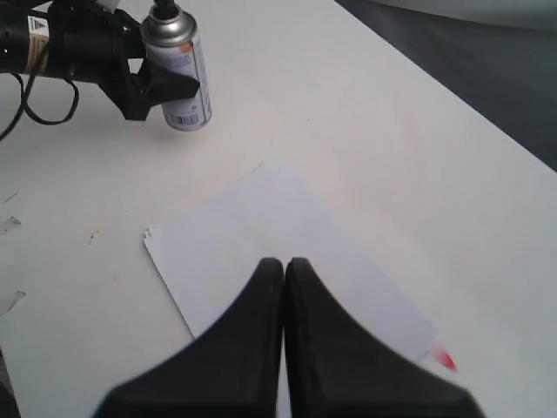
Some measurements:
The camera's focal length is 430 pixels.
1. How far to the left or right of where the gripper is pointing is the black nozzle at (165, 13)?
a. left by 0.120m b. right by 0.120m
a. left by 0.120m
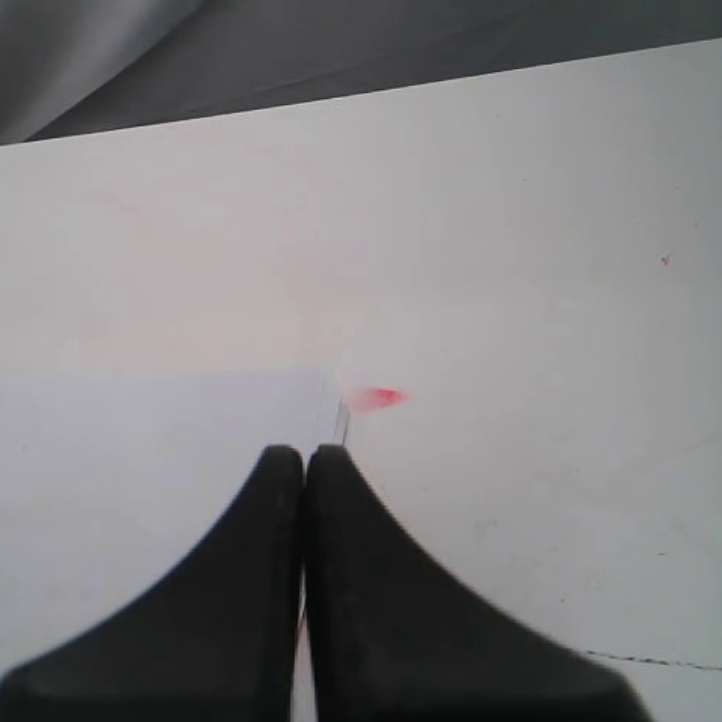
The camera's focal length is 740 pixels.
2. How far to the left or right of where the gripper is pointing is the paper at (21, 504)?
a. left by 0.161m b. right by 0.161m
a. left by 0.161m
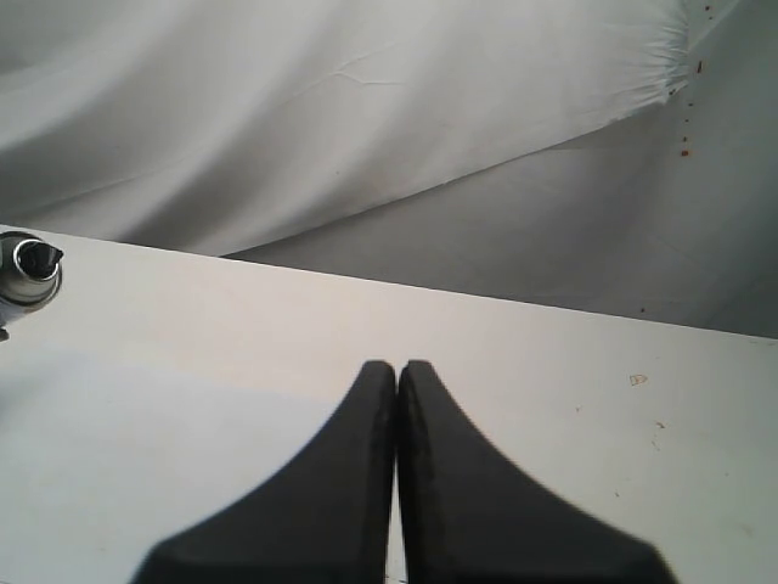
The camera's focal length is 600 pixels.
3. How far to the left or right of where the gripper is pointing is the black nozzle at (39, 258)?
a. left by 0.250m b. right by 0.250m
a. left by 0.250m
